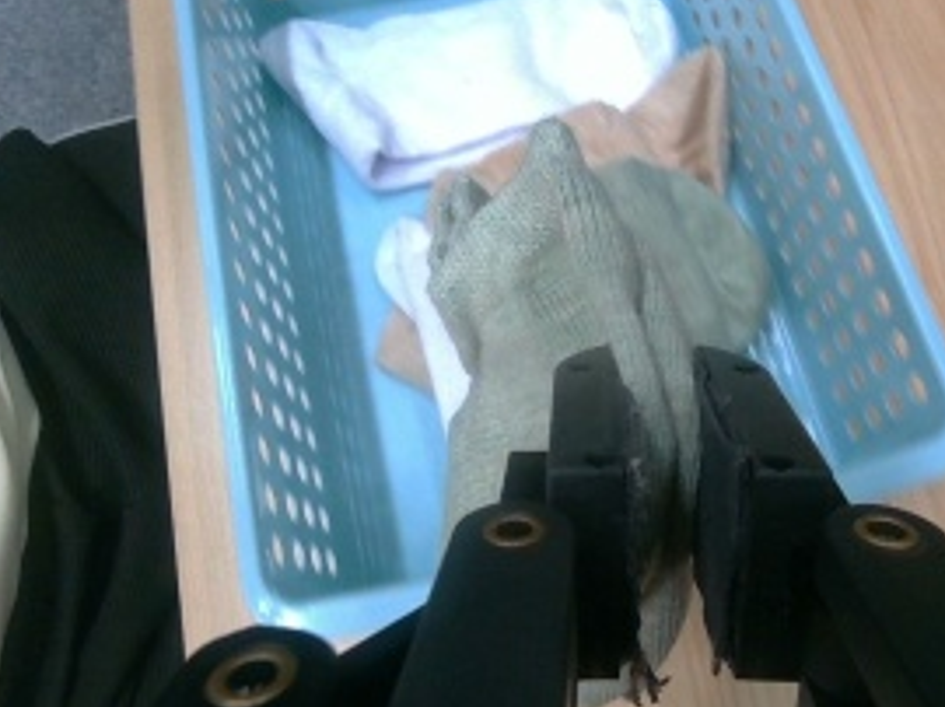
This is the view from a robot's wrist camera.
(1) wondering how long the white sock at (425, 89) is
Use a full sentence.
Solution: Measured along its longest side, the white sock at (425, 89) is about 16.4 cm.
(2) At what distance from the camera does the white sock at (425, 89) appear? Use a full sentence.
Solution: The image puts the white sock at (425, 89) at a depth of 33.2 cm.
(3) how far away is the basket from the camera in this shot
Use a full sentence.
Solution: Relative to the camera, the basket sits at a depth of 28.9 cm.
